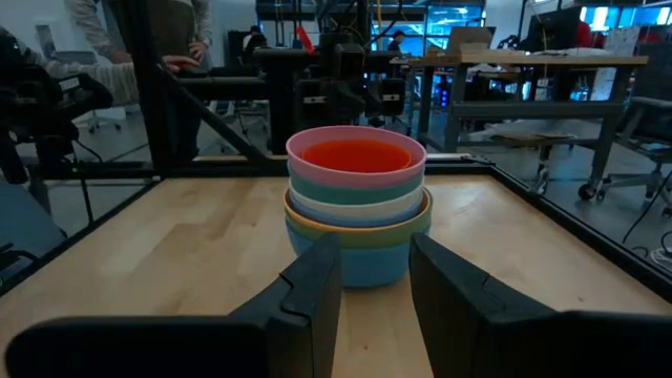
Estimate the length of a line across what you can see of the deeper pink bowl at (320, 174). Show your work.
Real span ≈ 13.9 cm
Opposite edges: (289, 156), (426, 156)
Span in the image = 426 − 289 = 137 px
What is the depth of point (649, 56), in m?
2.293
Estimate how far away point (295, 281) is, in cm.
7.2
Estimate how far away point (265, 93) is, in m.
1.050
